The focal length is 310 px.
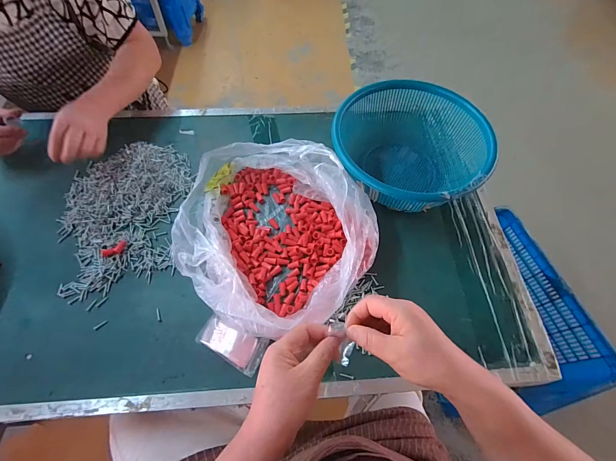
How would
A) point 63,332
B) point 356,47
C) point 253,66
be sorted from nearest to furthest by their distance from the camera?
point 63,332 < point 253,66 < point 356,47

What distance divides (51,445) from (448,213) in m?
1.361

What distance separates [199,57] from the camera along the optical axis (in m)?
2.020

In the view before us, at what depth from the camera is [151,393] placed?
1.477ft

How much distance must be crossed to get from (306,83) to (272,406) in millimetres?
1906

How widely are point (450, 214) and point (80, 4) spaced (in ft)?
2.762

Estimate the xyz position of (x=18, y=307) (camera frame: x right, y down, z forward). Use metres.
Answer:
(-0.463, 0.123, 0.495)

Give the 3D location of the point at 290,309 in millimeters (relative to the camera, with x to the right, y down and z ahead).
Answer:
(-28, 125, 494)

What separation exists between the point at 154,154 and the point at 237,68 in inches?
63.04

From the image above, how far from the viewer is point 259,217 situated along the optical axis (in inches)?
23.30

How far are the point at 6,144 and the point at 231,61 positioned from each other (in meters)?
1.708

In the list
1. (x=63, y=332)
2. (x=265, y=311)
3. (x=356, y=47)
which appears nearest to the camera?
(x=265, y=311)

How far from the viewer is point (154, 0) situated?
187.0 cm

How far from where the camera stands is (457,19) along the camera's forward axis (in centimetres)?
200.3

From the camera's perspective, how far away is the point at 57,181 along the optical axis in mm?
597

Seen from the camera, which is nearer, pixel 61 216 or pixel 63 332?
pixel 63 332

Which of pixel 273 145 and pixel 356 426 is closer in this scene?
pixel 356 426

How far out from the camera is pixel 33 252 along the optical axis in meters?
0.536

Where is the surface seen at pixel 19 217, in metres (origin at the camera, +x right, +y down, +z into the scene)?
(-0.529, -0.024, 0.565)

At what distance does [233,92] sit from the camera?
187.8 cm

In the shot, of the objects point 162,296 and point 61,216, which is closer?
point 162,296

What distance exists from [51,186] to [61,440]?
0.919 meters

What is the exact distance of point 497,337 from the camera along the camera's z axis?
0.499 m
